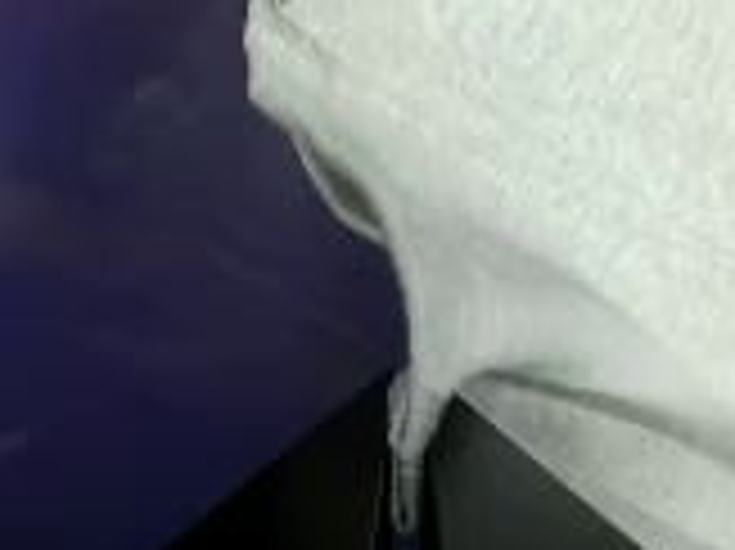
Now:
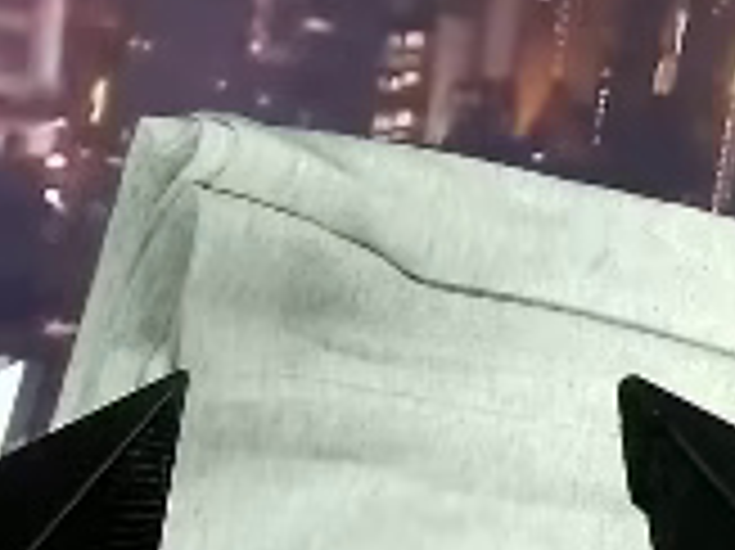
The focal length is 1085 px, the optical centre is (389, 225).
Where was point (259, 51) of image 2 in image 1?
out of view
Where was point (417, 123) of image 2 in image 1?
out of view
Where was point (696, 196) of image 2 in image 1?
out of view
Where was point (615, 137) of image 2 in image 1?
out of view
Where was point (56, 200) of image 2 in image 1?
out of view
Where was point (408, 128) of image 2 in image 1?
out of view
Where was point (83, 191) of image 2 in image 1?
out of view
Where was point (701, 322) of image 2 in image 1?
out of view
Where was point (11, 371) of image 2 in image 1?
out of view
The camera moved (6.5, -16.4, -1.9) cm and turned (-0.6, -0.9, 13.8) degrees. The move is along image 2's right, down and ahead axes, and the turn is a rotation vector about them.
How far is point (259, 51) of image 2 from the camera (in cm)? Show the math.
Same point in image 1: out of view, so can't triangulate
Depth by eye ~ 29.9 cm
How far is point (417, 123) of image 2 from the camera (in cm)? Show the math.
Same point in image 1: out of view, so can't triangulate
Depth by eye ~ 32.1 cm
